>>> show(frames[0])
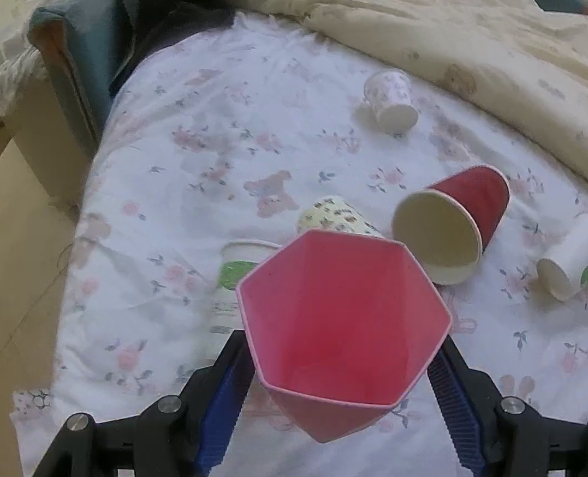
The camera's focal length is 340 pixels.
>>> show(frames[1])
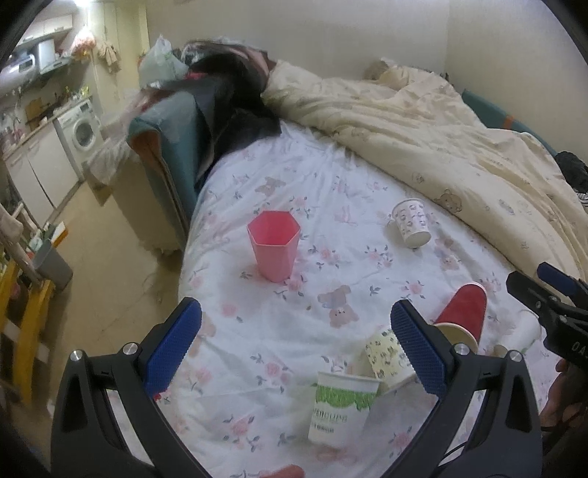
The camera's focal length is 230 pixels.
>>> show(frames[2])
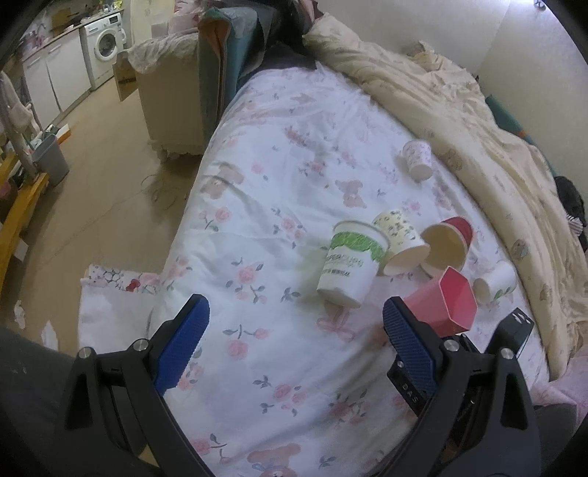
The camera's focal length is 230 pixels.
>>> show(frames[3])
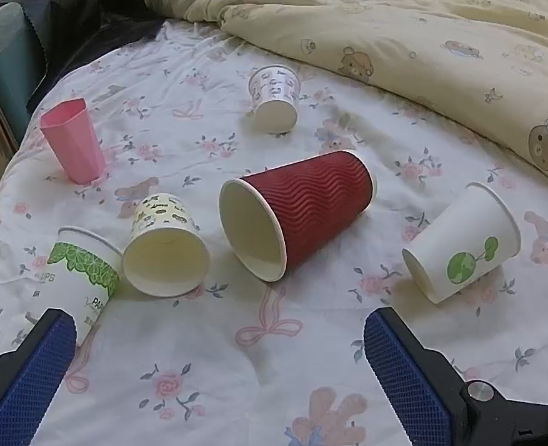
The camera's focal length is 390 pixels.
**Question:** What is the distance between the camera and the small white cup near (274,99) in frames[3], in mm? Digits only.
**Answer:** 442

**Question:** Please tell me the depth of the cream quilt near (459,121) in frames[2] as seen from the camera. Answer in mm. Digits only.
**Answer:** 582

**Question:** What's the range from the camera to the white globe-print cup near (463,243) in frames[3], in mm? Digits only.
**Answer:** 259

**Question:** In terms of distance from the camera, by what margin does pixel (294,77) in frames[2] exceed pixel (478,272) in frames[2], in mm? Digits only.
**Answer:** 181

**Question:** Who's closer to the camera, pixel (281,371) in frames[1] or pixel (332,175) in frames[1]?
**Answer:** pixel (281,371) in frames[1]

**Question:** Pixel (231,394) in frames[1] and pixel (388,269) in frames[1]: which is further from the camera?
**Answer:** pixel (388,269) in frames[1]

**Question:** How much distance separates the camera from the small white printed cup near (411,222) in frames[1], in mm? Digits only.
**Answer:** 361

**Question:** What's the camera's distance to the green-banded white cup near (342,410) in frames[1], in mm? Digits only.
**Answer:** 165

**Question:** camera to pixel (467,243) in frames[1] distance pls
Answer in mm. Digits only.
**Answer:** 368

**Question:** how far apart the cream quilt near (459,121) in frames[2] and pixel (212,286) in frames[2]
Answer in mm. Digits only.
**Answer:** 904

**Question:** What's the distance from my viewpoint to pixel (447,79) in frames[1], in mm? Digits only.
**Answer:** 1016

